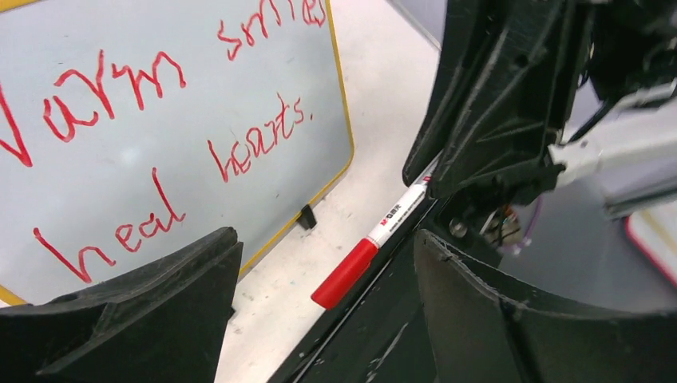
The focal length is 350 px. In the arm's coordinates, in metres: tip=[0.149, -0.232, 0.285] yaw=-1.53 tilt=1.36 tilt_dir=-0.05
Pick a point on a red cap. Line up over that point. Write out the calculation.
Red cap: at (334, 287)
Going straight down, the gripper lands at: (232, 311)
Gap right in the picture ≈ 0.015 m
Gap up in the picture ≈ -0.018 m, after correcting for the viewing angle (in raw pixels, the point is above the landing spot)
Picture right, in the arm's axes = (cos(yaw), sin(yaw)) = (cos(-1.53), sin(-1.53)) = (0.041, -0.999)
Picture up, in the arm's axes = (-sin(yaw), cos(yaw)) = (0.999, 0.041)
Move = gap right × picture right + gap up × picture up = 0.015 × (0.041, -0.999) + (-0.018) × (0.999, 0.041) = (-0.017, -0.016) m
New position = tip + move = (0.149, -0.232) + (-0.017, -0.016) = (0.132, -0.248) m
Length of the move = √((-0.017)² + (-0.016)²) = 0.023 m
Lined up before the move (within 0.02 m)? 0.023 ≥ 0.02, so no
